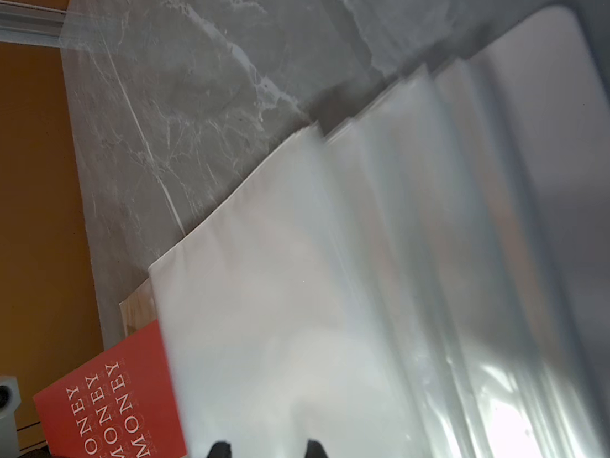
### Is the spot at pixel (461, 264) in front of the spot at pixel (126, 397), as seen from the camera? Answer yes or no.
yes

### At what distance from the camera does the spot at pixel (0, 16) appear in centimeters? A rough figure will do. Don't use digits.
fifty-three centimetres

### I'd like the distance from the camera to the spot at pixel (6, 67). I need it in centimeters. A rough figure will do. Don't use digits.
fifty-five centimetres

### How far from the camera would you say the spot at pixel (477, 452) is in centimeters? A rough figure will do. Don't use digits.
eleven centimetres

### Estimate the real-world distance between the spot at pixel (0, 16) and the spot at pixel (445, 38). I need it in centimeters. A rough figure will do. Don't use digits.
seventy-one centimetres

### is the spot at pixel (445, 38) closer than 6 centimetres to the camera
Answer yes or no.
no

